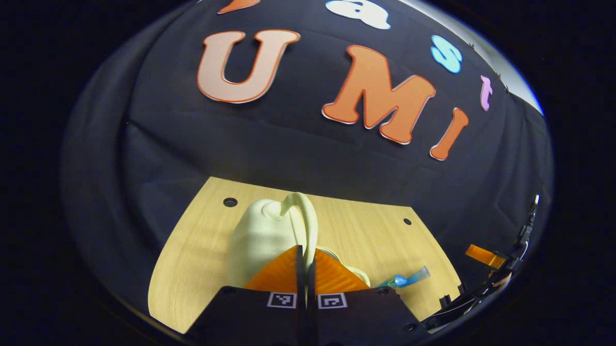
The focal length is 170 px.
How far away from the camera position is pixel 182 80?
299 mm

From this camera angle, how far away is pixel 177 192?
1.519 ft

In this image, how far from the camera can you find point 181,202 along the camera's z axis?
0.482 m

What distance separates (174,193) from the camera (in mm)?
453
